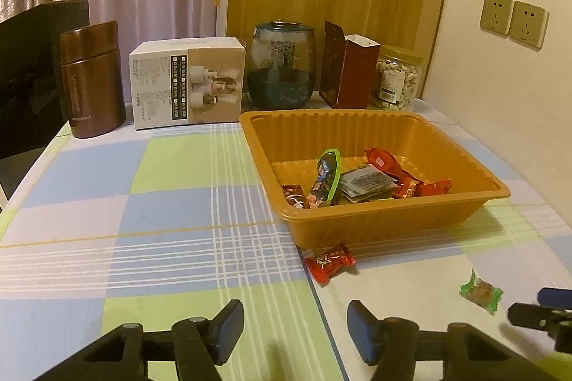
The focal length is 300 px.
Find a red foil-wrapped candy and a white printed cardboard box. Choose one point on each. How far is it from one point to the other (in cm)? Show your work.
Red foil-wrapped candy: at (330, 261), depth ≈ 25.4 cm
White printed cardboard box: at (187, 84), depth ≈ 41.1 cm
Offset in the image plane ≈ 32.4 cm
Depth offset = 41.1 − 25.4 = 15.7 cm
Distance = √(offset in the image plane² + depth offset²) = √(32.4² + 15.7²) = 36.0 cm
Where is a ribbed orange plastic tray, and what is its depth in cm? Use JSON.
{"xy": [370, 215], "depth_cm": 24.8}
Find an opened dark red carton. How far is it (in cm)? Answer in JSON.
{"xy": [347, 71], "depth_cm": 49.2}
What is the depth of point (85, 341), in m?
0.18
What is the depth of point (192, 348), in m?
0.08
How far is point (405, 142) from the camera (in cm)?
42.6
